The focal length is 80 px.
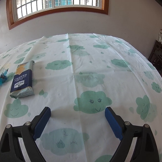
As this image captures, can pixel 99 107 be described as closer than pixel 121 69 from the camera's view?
Yes

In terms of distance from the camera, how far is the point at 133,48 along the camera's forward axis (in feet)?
1.16

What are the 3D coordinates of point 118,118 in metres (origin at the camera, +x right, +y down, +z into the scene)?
(0.045, 0.043, 0.073)

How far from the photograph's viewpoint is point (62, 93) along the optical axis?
0.14 meters

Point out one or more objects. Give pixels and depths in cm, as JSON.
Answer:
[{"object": "table", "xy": [91, 59], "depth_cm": 21.4}]

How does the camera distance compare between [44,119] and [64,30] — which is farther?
[64,30]

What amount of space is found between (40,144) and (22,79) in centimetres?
13.9

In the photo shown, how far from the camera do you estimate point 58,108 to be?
0.12 metres

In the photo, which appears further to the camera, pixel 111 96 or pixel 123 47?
pixel 123 47

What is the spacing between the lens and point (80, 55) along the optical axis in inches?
9.04

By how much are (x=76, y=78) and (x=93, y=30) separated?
3.669 feet

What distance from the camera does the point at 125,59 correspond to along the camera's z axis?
0.24 meters

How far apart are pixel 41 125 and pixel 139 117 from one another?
166mm

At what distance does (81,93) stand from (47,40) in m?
0.37

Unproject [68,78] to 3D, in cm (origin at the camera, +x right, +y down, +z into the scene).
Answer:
(-2.6, -0.5, 16.2)

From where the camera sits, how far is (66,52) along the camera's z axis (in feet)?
0.79

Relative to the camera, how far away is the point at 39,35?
88.0 cm

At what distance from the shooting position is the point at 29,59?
0.717ft
